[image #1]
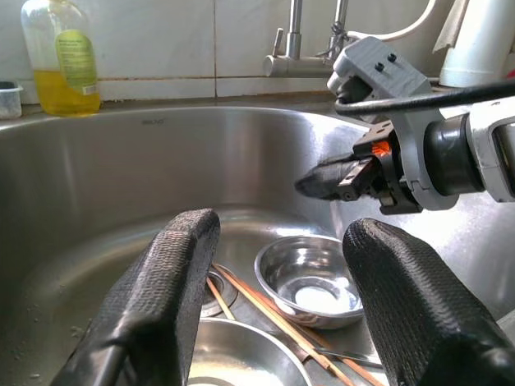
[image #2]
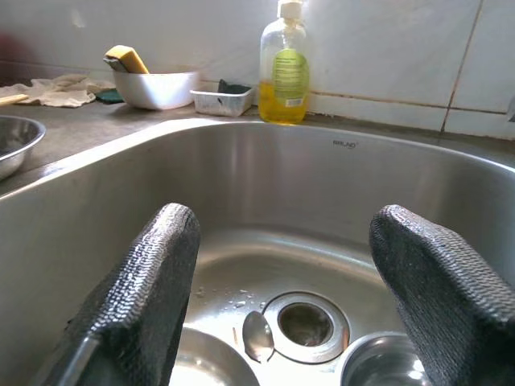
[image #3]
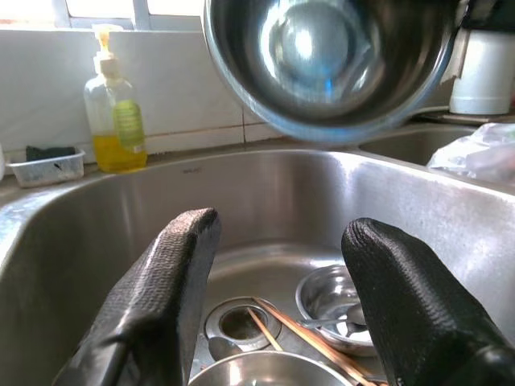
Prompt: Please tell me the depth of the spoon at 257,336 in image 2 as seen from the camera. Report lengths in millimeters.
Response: 381 millimetres.

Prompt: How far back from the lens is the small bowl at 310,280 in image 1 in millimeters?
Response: 439 millimetres.

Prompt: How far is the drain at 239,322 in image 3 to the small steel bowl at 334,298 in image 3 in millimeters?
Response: 139 millimetres.

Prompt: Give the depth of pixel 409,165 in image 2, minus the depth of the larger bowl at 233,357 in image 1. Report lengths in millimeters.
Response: 104 millimetres.

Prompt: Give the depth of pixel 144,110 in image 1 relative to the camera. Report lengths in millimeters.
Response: 467 millimetres.

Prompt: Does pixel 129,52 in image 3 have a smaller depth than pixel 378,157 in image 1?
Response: No.

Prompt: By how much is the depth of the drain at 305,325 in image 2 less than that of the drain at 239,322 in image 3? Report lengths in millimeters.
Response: 62 millimetres.

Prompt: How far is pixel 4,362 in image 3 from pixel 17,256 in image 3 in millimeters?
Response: 101 millimetres.

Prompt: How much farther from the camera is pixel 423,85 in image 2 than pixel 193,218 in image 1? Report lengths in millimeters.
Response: 336 millimetres.

